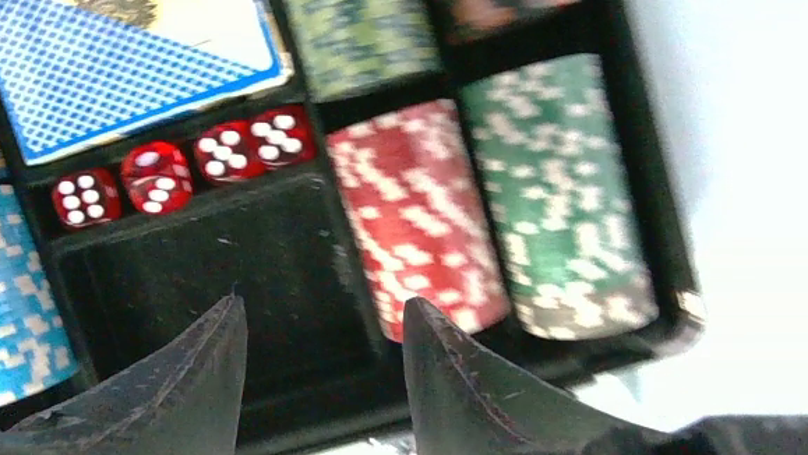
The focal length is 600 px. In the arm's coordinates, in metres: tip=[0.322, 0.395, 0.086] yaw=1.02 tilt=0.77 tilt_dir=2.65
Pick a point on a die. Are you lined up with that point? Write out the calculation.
Die: pixel (156, 175)
Going straight down, the gripper lands at: (334, 266)
Offset right in the image ≈ -0.055 m
Offset up in the image ≈ 0.033 m
Image right, in the arm's axes = (cos(yaw), sin(yaw)) = (cos(1.02), sin(1.02)) = (0.523, 0.852)
Image up, in the arm's axes = (-sin(yaw), cos(yaw)) = (-0.852, 0.523)
Move = offset right × image right + offset up × image up = -0.055 × (0.523, 0.852) + 0.033 × (-0.852, 0.523) = (-0.057, -0.030) m
New position = tip + move = (0.322, 0.395) + (-0.057, -0.030) = (0.265, 0.365) m
Length of the move = √((-0.057)² + (-0.030)²) = 0.064 m
Lined up (within 0.02 m)? 0.064 ≥ 0.02, so no
